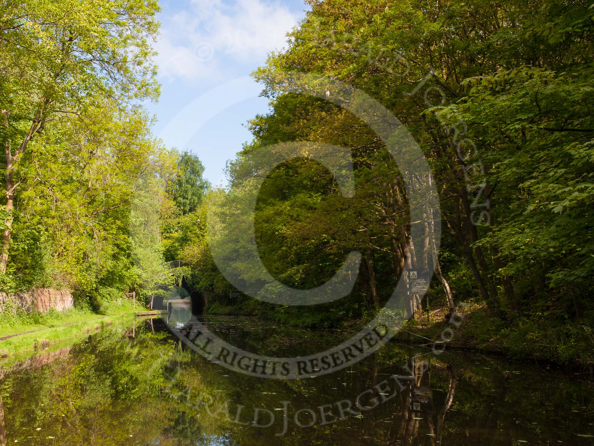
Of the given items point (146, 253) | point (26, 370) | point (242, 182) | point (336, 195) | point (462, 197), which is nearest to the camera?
point (26, 370)

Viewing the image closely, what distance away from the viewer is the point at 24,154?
1968cm

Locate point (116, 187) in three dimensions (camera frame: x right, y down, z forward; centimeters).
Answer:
(-971, -193, 2493)

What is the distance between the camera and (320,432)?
19.8ft

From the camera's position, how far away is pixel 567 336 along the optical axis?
35.2 feet

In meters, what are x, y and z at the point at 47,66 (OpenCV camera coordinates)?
(-7.57, -4.75, 14.00)

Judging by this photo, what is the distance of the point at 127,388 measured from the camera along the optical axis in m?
8.89

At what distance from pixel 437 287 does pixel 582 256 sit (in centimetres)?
930

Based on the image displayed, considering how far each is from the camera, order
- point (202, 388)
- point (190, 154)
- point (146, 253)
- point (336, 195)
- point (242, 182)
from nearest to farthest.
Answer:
point (202, 388) → point (336, 195) → point (242, 182) → point (146, 253) → point (190, 154)

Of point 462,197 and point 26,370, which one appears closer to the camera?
point 26,370

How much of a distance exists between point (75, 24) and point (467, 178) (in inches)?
456

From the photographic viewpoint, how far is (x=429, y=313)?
17.2 meters

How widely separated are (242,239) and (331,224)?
14106 millimetres

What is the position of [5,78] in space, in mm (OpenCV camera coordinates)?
(-9542, -4730, 15067)

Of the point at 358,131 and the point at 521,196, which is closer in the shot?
the point at 521,196

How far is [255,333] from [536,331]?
12769 millimetres

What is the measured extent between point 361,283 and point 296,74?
991cm

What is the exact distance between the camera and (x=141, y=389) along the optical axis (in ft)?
29.0

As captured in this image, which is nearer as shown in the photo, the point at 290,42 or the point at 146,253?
the point at 290,42

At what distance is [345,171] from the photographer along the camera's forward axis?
17771 millimetres

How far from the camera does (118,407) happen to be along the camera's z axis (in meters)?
7.27

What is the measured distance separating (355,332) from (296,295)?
7.08m

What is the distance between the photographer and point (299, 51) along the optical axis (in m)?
16.7
